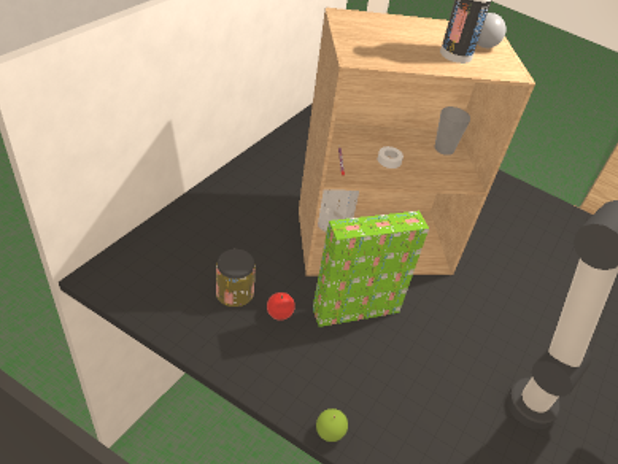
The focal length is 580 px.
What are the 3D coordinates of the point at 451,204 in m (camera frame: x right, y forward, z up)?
(0.375, 1.510, 0.073)

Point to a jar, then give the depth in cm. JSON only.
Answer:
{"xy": [235, 277], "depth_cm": 129.3}

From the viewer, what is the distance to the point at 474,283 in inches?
59.11

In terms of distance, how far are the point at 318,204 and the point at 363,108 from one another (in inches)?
11.13

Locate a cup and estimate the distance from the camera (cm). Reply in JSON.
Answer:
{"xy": [450, 131], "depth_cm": 134.1}

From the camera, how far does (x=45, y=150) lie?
3.817 ft

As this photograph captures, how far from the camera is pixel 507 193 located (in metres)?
1.793

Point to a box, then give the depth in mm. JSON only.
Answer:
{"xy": [367, 266], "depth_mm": 1238}

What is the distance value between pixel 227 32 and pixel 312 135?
33.3 cm

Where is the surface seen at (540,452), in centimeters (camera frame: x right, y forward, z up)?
(48.7, 117.7, -46.3)

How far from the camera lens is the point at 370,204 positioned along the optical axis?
1632 mm

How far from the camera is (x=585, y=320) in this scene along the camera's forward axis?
1.012 metres

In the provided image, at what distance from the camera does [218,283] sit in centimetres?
133.0

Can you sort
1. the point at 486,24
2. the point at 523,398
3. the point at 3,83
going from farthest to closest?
1. the point at 523,398
2. the point at 486,24
3. the point at 3,83

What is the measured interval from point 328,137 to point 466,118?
1.288ft

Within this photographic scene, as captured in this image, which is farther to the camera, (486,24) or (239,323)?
(239,323)

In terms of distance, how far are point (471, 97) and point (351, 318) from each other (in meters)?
0.607

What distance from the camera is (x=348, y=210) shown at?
1.472m

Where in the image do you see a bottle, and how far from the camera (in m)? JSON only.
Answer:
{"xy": [471, 8], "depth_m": 1.059}

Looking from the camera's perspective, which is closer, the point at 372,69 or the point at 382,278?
the point at 372,69

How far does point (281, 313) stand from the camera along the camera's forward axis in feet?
4.325
